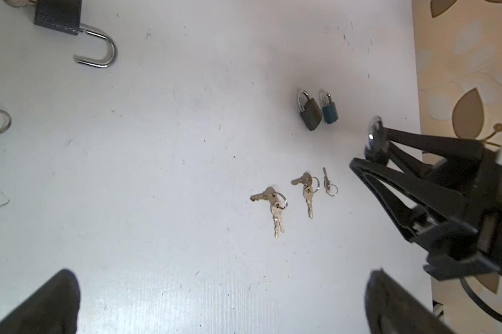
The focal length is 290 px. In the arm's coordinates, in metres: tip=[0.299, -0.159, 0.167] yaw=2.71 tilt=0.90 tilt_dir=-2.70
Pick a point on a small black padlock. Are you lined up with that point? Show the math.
Small black padlock: pixel (331, 113)
Where the gripper would land, going straight down: (87, 229)
Error right in the picture ≈ 0.315 m
Error up in the picture ≈ 0.123 m
Picture right, in the arm's axes = (cos(yaw), sin(yaw)) = (cos(2.71), sin(2.71)) = (-0.908, 0.418)
Picture up, in the arm's axes = (-sin(yaw), cos(yaw)) = (-0.418, -0.908)
Move = error right × picture right + error up × picture up = 0.315 × (-0.908, 0.418) + 0.123 × (-0.418, -0.908) = (-0.337, 0.020) m
Goal = tip + move = (0.299, -0.159) + (-0.337, 0.020) = (-0.038, -0.139) m
Length of the move = √((-0.337)² + 0.020²) = 0.338 m
Lined up (within 0.02 m)? 0.338 ≥ 0.02, so no
